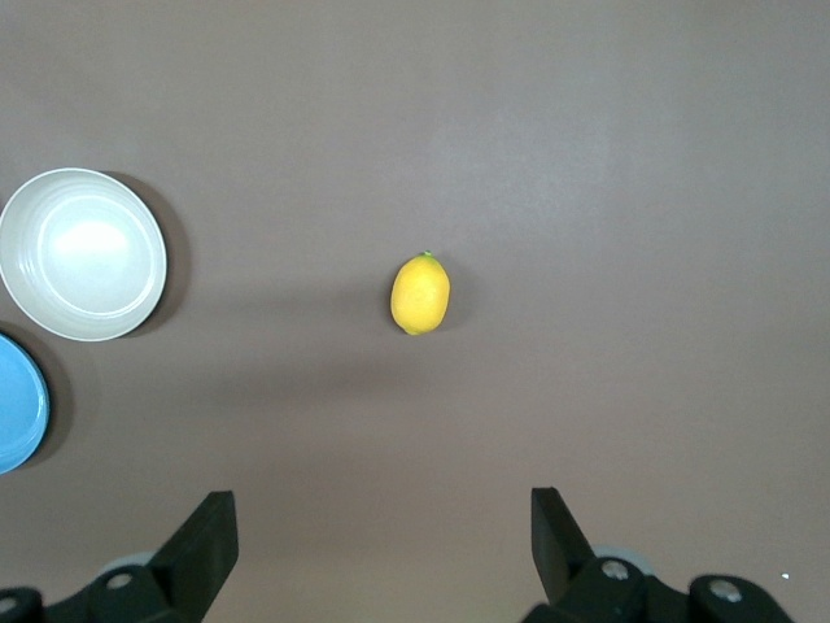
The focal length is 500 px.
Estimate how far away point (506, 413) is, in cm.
60.7
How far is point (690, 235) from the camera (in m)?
0.56
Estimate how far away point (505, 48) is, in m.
0.54
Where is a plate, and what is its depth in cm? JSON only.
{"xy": [82, 243], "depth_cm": 58.8}
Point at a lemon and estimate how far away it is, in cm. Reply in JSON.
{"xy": [422, 282], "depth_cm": 52.3}
